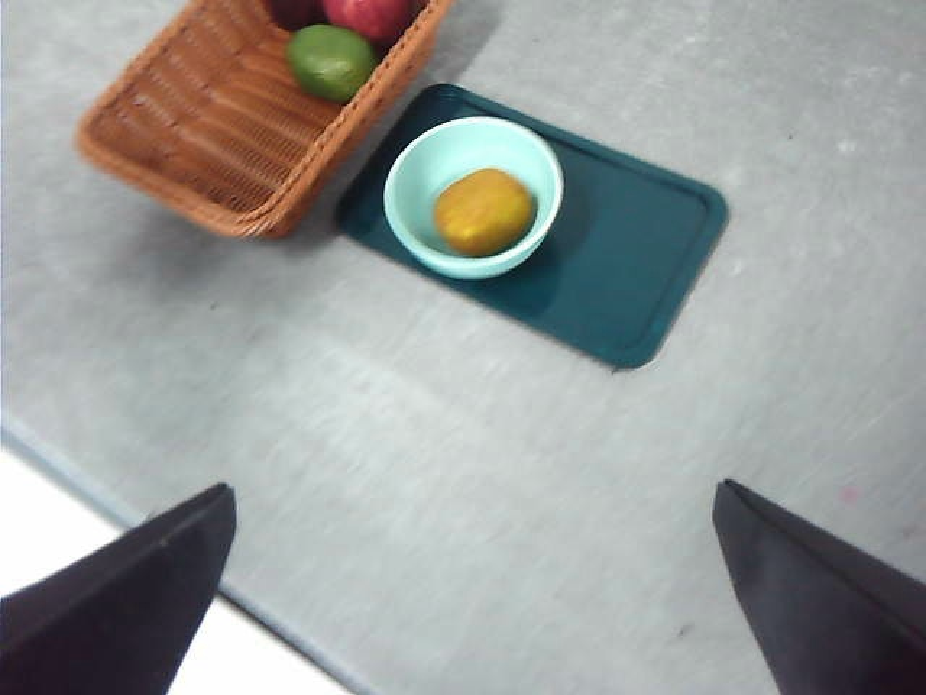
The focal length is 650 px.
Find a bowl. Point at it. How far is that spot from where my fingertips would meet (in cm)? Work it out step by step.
Where the fingertips would meet: at (479, 502), depth ~ 12.3 cm
Bowl: at (457, 148), depth ~ 47.7 cm
Forward = object depth - fingertip depth = 47.7 - 12.3 = 35.4 cm
Right of the fingertips ~ -1.3 cm
Down from the fingertips ~ -17.4 cm
Straight-line distance = sqrt(forward**2 + right**2 + down**2) = sqrt(35.4**2 + (-1.3)**2 + (-17.4)**2) = 39.5 cm
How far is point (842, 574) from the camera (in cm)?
8.6
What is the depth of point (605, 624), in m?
0.390
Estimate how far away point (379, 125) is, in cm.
54.5
